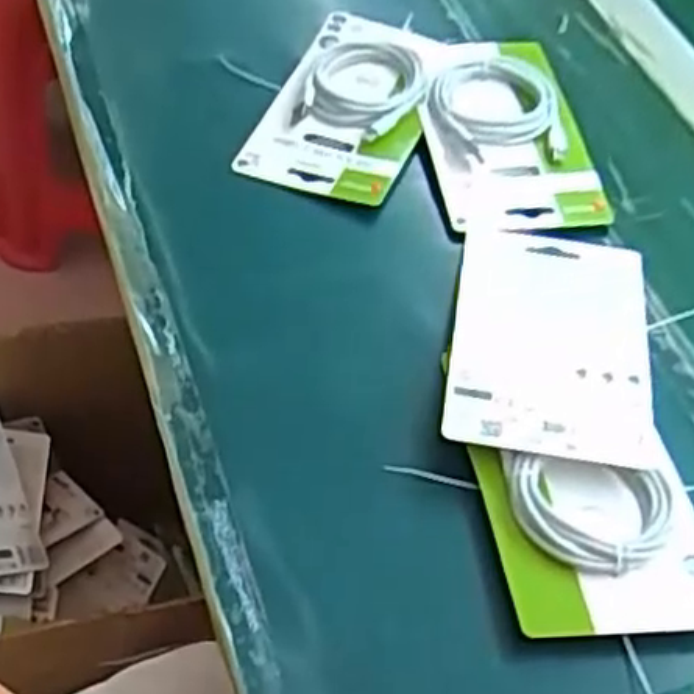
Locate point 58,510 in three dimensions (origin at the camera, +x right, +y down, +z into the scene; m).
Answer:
(-0.284, 0.159, 0.928)

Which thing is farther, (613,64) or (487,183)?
(613,64)

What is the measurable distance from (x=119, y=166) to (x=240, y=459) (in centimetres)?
23.5

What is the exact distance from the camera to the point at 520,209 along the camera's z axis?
2.134 ft

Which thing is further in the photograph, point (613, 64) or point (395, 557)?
point (613, 64)

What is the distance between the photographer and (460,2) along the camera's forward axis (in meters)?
0.818

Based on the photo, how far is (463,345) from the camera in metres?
0.549

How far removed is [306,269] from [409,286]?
61 mm

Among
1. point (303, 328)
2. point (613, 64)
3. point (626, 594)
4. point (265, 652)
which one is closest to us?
point (265, 652)

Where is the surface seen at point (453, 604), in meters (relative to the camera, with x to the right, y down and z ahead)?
(0.050, 0.121, 0.460)

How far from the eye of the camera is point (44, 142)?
5.882 ft

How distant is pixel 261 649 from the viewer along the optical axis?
0.419m

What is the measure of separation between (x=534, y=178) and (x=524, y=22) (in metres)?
0.211

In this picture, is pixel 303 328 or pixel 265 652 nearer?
pixel 265 652

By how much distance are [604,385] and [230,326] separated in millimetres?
201

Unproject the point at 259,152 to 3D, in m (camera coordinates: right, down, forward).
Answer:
(-0.058, -0.122, 0.658)

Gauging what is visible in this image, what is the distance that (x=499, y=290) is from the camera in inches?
23.38

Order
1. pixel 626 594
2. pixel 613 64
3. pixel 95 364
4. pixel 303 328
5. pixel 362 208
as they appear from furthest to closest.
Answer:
pixel 95 364 > pixel 613 64 > pixel 362 208 > pixel 303 328 > pixel 626 594

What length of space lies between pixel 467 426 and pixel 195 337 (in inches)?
6.30

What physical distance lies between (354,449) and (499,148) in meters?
0.266

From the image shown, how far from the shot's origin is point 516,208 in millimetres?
654

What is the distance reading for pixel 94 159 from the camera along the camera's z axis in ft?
2.077

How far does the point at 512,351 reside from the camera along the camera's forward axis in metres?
0.549
